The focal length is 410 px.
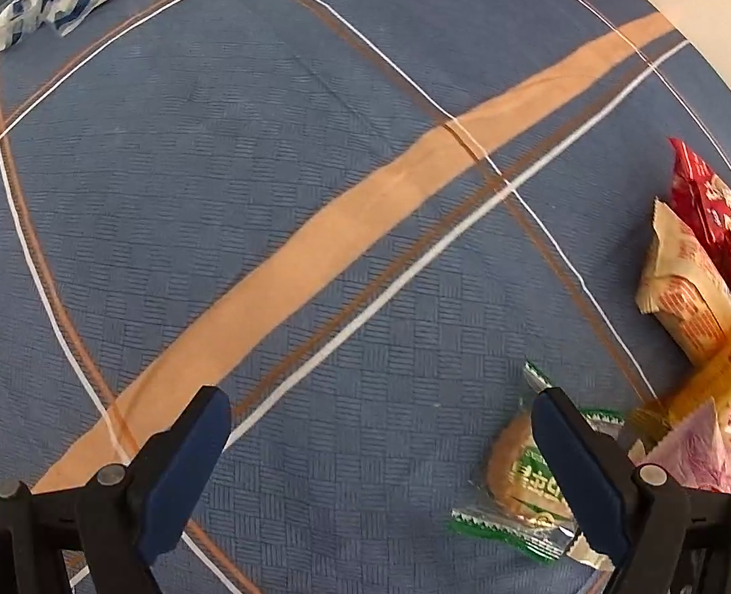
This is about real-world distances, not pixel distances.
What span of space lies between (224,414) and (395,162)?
0.133 meters

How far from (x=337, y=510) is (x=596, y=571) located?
0.142 meters

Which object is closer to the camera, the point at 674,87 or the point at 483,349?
the point at 483,349

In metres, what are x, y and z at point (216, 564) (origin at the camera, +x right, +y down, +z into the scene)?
(-0.062, 0.111, 0.132)

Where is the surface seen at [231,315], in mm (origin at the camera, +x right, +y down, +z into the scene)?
(-54, 8, 157)

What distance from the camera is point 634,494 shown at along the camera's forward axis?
6.2cm

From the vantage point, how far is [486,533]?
0.143 meters

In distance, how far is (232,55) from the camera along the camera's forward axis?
185mm

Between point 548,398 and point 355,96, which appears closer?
point 548,398

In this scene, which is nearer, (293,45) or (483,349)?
(483,349)

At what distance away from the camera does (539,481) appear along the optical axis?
138 mm

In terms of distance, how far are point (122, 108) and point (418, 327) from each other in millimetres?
191

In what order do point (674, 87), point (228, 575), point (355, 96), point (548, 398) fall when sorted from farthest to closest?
point (674, 87) → point (355, 96) → point (228, 575) → point (548, 398)

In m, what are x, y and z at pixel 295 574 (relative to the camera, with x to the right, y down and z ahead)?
(-0.030, 0.114, 0.136)

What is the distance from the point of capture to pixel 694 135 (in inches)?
8.80

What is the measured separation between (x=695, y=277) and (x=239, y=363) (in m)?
0.212

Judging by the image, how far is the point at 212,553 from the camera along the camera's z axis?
0.439 feet

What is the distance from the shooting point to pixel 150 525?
2.37 inches

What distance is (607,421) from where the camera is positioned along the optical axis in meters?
0.160

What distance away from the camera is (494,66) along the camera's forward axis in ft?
0.672

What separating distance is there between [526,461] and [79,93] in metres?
0.297

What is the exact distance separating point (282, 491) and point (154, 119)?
18.5 centimetres

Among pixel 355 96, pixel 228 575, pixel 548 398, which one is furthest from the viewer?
pixel 355 96
